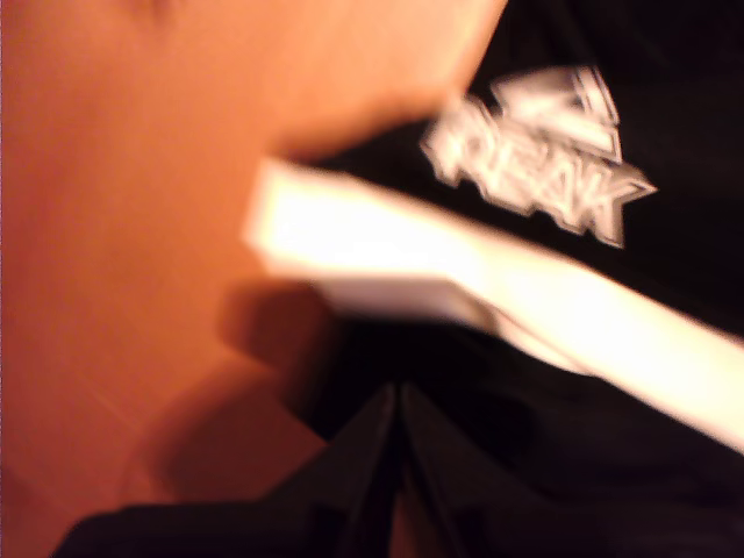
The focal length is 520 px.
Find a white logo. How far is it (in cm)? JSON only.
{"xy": [546, 152], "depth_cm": 15.7}
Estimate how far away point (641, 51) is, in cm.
14.5
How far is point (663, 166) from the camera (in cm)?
15.0
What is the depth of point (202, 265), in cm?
19.5
